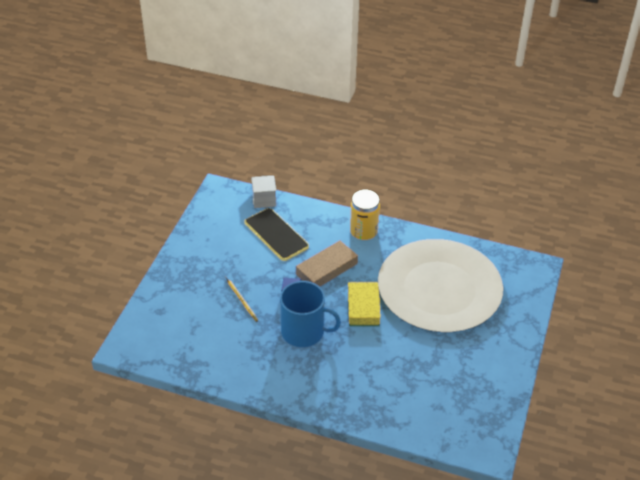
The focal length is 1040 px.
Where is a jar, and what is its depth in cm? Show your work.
Location: (364, 215)
Opposite edges: (365, 191), (365, 239)
Apparent size = 239 − 191 = 48 px
True size ≈ 10.9 cm
Depth = focal length × true size ÷ apparent size = 1040 × 10.9 ÷ 48 = 236.2 cm
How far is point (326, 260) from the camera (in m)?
2.25
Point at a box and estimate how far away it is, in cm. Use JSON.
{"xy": [327, 264], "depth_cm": 224.2}
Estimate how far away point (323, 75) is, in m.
3.69
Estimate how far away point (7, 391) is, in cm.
283.0
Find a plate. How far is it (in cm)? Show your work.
Location: (440, 285)
Opposite edges: (379, 285), (501, 285)
Apparent size = 501 − 379 = 122 px
True size ≈ 26.1 cm
Depth = focal length × true size ÷ apparent size = 1040 × 26.1 ÷ 122 = 222.5 cm
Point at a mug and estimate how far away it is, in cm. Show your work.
Location: (304, 324)
Opposite edges: (285, 287), (319, 339)
Apparent size = √((319 − 285)² + (339 − 287)²) = 62 px
True size ≈ 12.6 cm
Depth = focal length × true size ÷ apparent size = 1040 × 12.6 ÷ 62 = 211.4 cm
